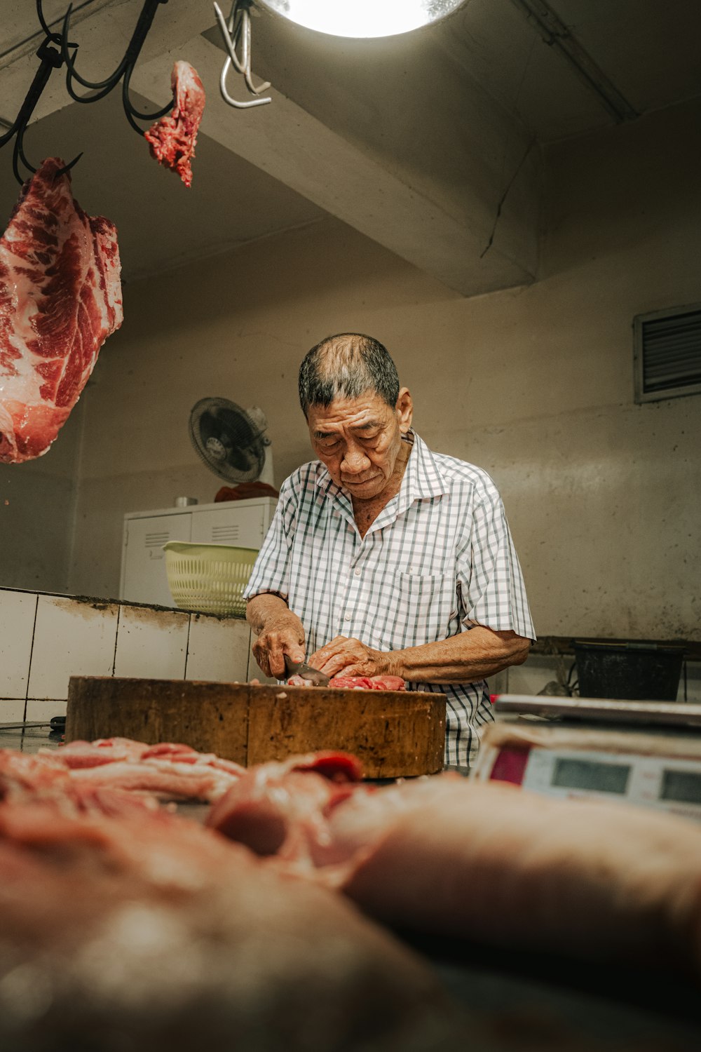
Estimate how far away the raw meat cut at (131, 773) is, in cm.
113.1
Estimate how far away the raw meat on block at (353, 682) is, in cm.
198.1
